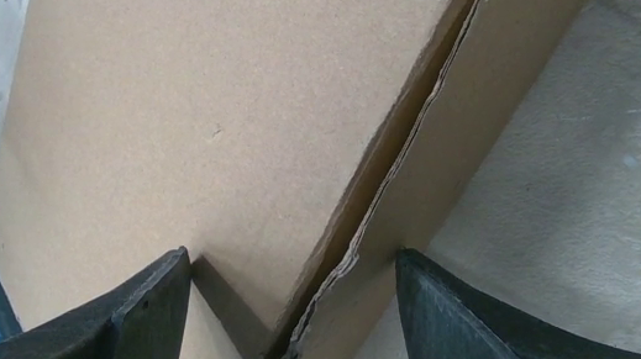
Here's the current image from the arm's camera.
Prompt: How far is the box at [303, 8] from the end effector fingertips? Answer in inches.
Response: About 2.6 in.

